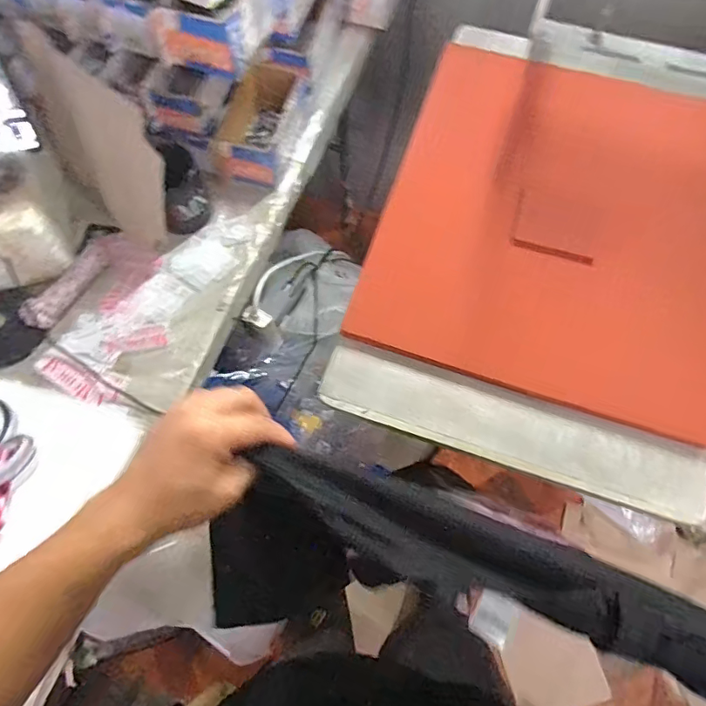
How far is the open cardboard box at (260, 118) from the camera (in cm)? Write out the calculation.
Endpoints: (282, 49), (238, 180)
Physical size ≈ 20.6 cm
Apparent size = √((282 − 238)² + (180 − 49)²) = 138 px
Focal length ≈ 510 px
Depth = focal length × physical size / apparent size = 510 × 20.6 / 138 = 76.1 cm
